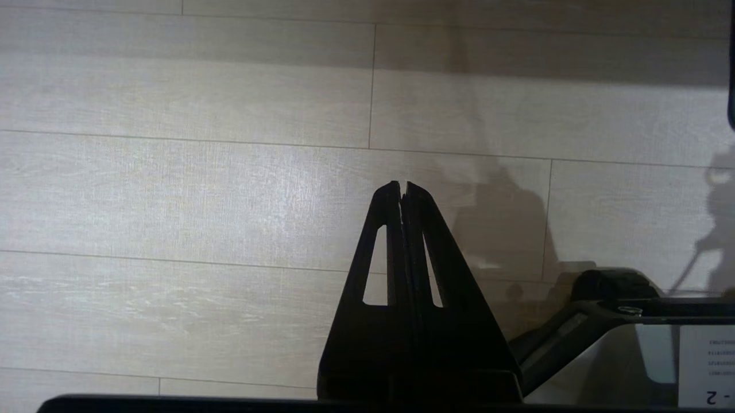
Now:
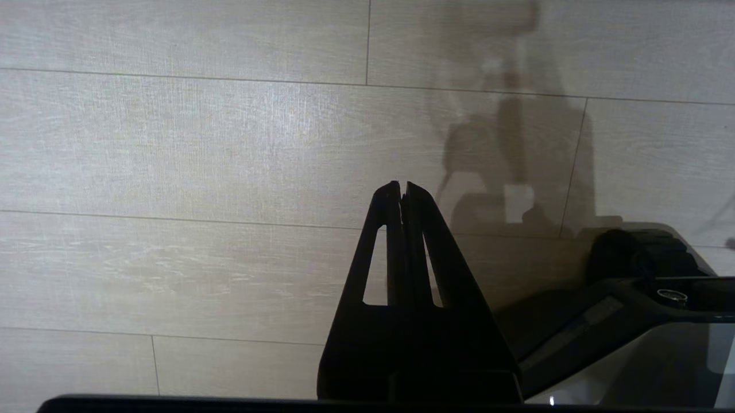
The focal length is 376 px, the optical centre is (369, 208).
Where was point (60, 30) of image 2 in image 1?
[126, 105]
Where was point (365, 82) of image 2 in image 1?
[368, 146]
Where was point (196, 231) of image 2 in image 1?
[214, 273]
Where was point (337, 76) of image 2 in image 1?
[345, 141]
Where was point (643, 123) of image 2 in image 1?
[601, 180]
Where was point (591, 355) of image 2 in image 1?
[564, 359]
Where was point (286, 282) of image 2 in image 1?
[292, 323]
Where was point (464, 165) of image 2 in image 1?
[453, 215]
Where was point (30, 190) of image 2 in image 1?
[74, 235]
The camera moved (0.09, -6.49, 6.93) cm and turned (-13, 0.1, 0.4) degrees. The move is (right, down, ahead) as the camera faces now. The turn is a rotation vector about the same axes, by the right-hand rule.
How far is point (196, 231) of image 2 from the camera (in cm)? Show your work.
Match in image 1: (214, 273)
Lens distortion: small
Corrected for the turn = (214, 273) rotated by (13, -0.1, -0.4) degrees = (215, 188)
Disparity in y = 188 - 231 = -43 px
Pixels from centre = 188 - 208 = -20 px
Depth = (focal length · move down - pixels from centre · move ahead) / disparity = (376 · (-6.49) - (-20) · 6.93) / (-43) = (-2440.24 - (-138.6)) / (-43) = -2301.64 / (-43) = 53.5 cm
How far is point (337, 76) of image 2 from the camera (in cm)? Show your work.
Match in image 1: (345, 141)
Lens distortion: small
Corrected for the turn = (345, 141) rotated by (13, -0.1, -0.4) degrees = (342, 48)
Disparity in y = 48 - 76 = -28 px
Pixels from centre = 48 - 208 = -160 px
Depth = (focal length · move down - pixels from centre · move ahead) / disparity = (376 · (-6.49) - (-160) · 6.93) / (-28) = (-2440.24 - (-1108.8)) / (-28) = -1331.44 / (-28) = 47.6 cm
